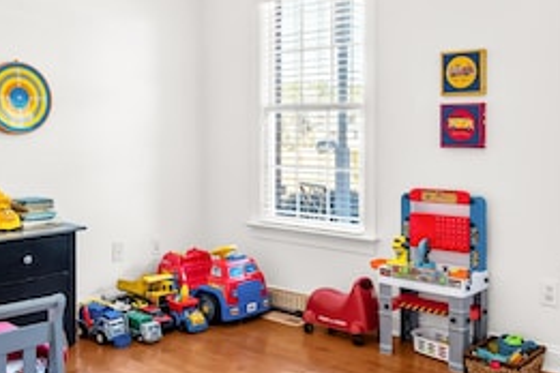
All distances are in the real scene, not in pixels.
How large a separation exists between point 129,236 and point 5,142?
44.4 inches

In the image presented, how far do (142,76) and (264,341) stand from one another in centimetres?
203

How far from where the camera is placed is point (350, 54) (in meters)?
4.40

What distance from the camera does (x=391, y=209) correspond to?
4201 mm

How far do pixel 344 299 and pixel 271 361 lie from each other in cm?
64

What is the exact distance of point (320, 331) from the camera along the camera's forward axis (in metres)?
4.33

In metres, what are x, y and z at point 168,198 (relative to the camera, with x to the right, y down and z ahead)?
(-0.83, 0.08, 4.93)

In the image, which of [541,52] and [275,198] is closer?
[541,52]

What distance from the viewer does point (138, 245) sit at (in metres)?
4.74

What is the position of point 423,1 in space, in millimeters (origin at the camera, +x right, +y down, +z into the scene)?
(825, -1083, 3966)

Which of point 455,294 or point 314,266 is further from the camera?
point 314,266

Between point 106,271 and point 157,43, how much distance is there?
1.66 m

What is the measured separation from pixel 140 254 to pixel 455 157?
2.24m

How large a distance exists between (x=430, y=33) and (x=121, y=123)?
2111mm

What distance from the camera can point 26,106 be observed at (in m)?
4.01

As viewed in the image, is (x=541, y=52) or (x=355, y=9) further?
(x=355, y=9)

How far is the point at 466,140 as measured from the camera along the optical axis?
12.6ft

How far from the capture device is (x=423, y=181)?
13.3ft

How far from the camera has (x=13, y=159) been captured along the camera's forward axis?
3994mm

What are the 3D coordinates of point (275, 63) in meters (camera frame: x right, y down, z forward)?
(-0.04, -0.88, 4.81)

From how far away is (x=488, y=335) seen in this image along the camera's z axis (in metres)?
3.81
